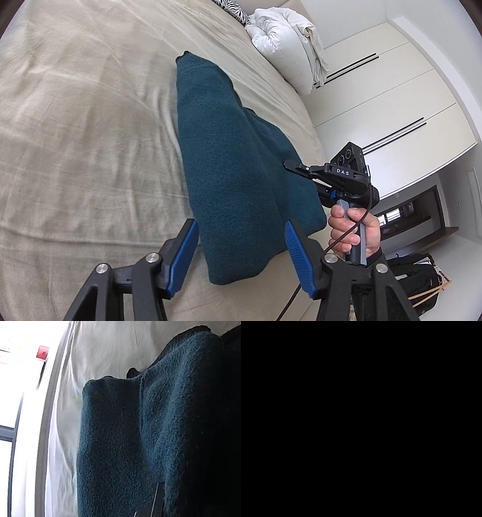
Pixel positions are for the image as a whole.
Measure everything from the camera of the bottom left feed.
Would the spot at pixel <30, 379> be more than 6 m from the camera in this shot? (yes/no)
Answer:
No.
